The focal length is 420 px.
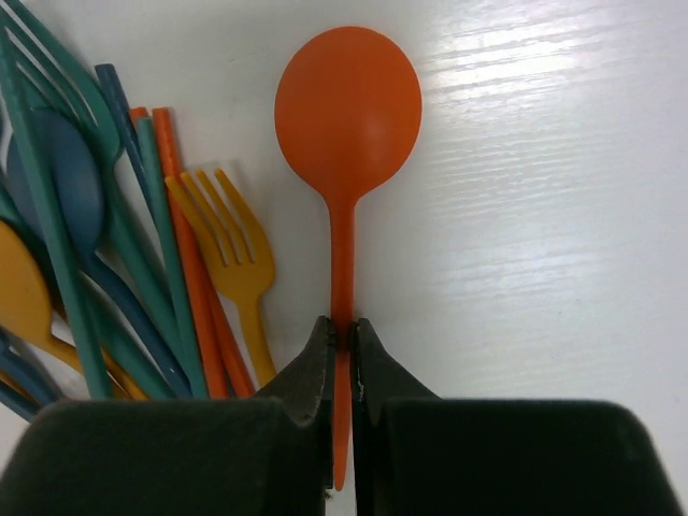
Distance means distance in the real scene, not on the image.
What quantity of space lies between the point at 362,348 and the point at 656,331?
0.109 meters

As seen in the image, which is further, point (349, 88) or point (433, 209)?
point (433, 209)

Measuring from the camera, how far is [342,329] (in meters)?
0.136

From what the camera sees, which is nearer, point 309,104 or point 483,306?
point 309,104

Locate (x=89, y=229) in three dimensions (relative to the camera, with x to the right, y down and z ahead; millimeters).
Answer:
(-75, -9, 122)

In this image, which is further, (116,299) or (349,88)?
(116,299)

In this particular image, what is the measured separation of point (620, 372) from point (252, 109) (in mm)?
157

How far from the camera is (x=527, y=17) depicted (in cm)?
11.1

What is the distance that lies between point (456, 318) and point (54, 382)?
16.0cm

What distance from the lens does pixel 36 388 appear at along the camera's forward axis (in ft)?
0.532

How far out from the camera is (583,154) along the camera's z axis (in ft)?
0.408

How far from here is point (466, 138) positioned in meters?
0.124

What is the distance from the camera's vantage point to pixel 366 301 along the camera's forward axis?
147 mm

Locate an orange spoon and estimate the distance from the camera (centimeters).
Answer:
(347, 108), 10.8 centimeters

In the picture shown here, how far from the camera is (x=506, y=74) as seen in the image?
0.117 metres

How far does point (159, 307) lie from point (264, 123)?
0.070m

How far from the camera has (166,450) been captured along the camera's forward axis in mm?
32

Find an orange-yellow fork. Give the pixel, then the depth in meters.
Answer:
[230,246], 0.136 meters

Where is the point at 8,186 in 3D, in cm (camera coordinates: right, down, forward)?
(-10.7, -2.3, 13.1)
